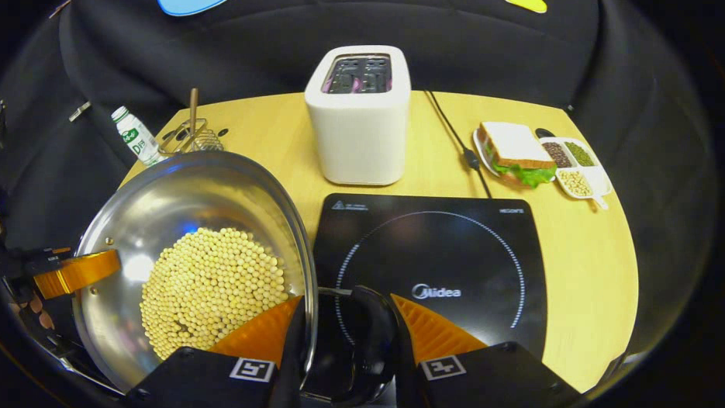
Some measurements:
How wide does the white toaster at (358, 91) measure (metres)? About 0.117 metres.
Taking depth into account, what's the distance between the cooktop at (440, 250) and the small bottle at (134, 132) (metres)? About 0.592 metres.
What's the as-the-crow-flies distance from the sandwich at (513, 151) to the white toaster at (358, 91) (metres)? About 0.275 metres.
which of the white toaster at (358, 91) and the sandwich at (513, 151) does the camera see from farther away The sandwich.
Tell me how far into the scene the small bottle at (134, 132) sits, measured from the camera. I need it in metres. About 0.371 metres.
